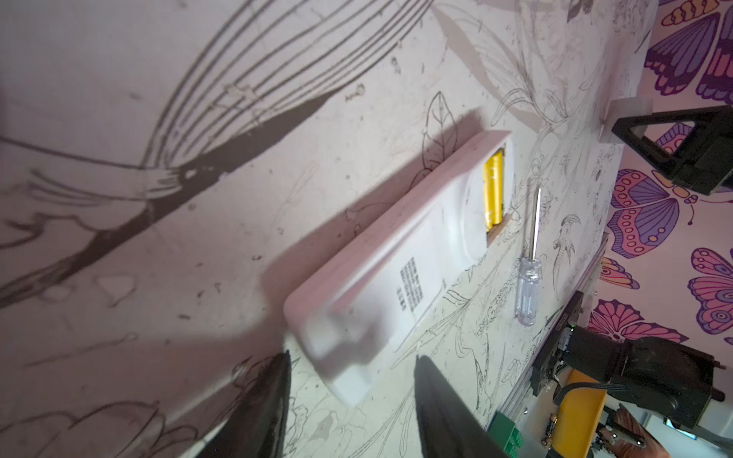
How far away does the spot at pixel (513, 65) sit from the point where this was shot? 15.7 cm, roughly.
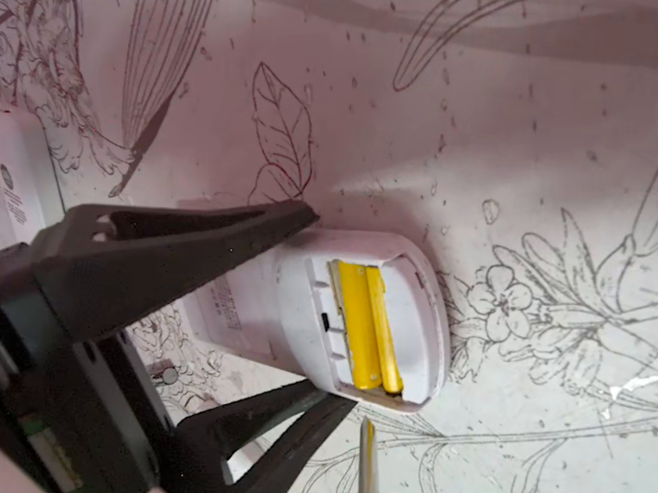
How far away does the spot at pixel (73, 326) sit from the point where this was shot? 13.8 cm, roughly.
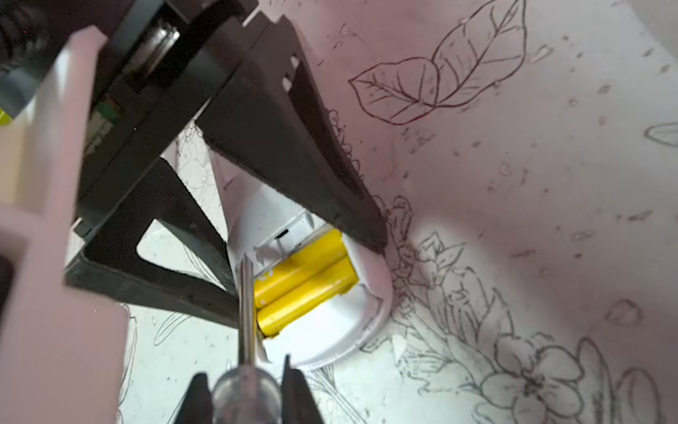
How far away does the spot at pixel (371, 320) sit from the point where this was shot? 14.5 cm, roughly.
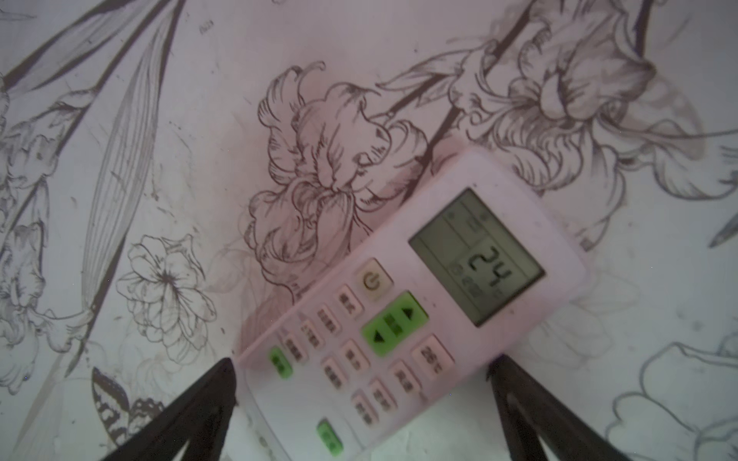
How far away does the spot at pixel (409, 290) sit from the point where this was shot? 9.1 cm, roughly.
